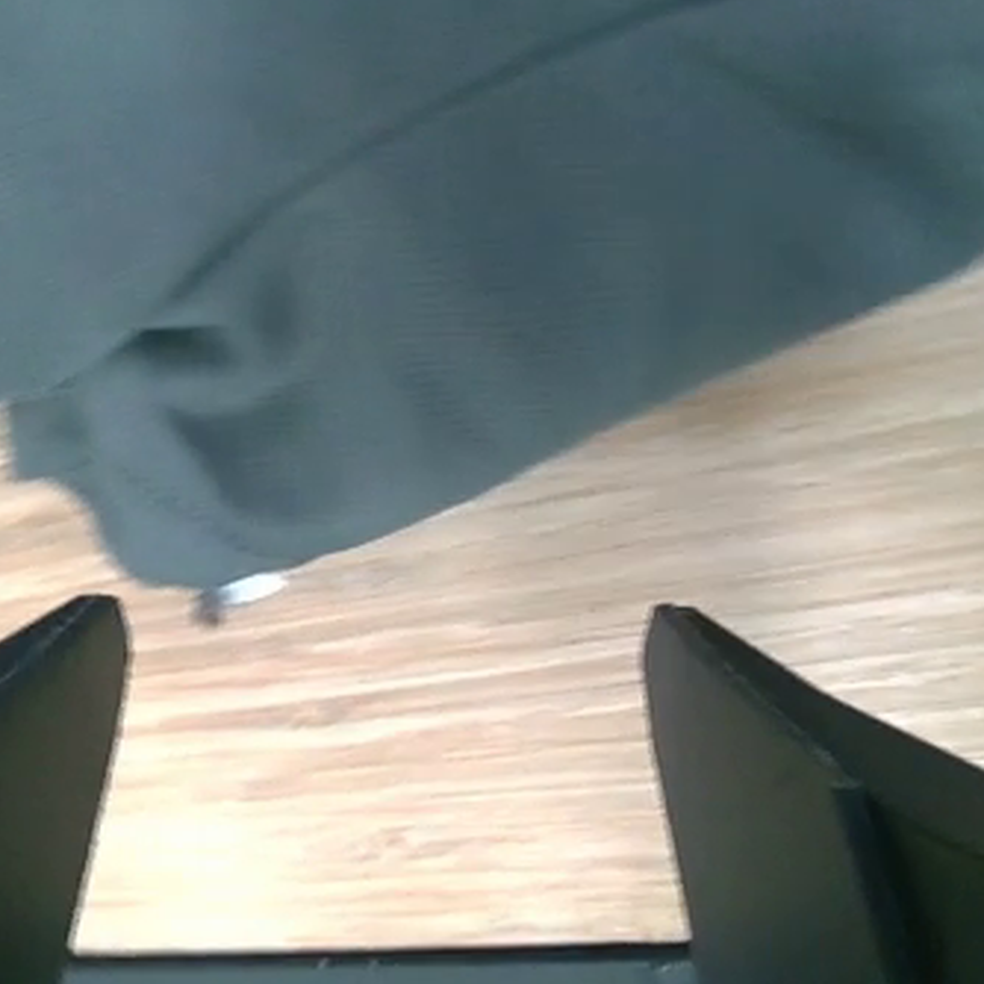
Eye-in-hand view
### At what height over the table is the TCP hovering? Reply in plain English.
The fingertips are 49 mm off the table.

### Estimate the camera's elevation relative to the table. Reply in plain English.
The lens's height over the table is 165 mm.

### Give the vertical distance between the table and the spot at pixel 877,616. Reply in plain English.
The spot at pixel 877,616 is 0 mm above the table.

